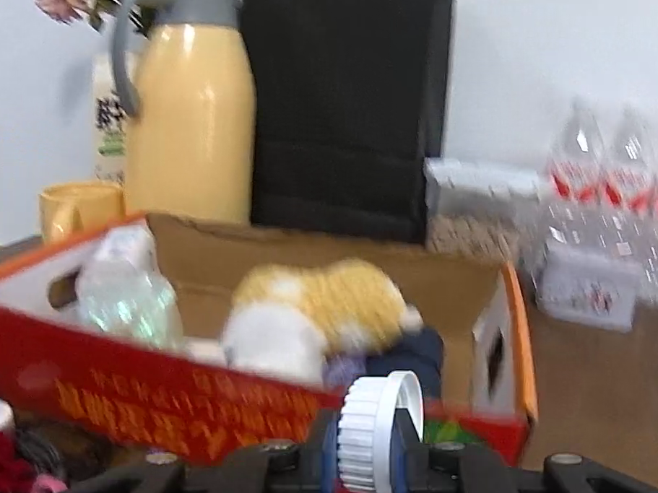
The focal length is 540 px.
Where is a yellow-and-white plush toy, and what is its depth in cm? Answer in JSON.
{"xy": [290, 319], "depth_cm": 27.9}
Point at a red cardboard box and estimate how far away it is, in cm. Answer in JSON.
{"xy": [29, 351], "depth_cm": 25.2}
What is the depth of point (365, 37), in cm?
52.9
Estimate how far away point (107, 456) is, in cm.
25.0
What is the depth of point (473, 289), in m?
0.423
